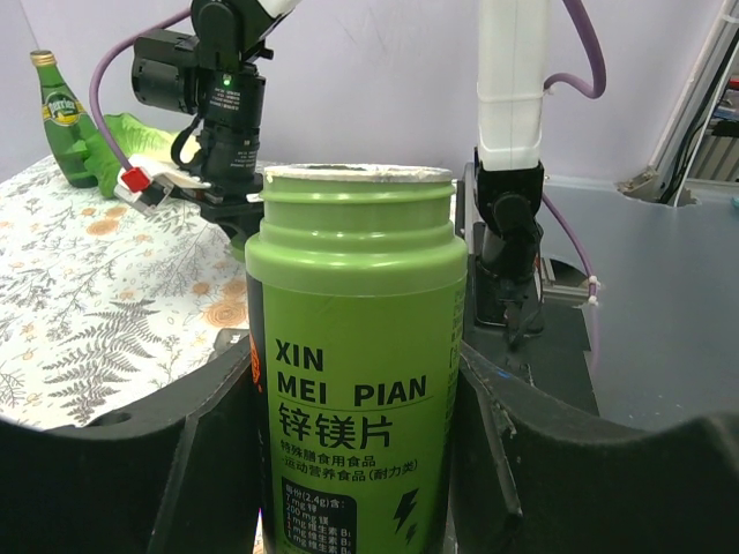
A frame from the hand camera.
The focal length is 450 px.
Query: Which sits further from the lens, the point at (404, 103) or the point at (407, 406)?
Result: the point at (404, 103)
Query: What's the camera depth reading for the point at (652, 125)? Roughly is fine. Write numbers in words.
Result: sixty-eight centimetres
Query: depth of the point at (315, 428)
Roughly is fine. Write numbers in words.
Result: nine centimetres
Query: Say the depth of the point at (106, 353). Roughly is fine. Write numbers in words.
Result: forty-three centimetres
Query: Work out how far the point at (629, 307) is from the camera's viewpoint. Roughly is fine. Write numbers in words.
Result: fifty centimetres
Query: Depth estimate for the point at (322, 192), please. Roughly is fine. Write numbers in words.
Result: eight centimetres
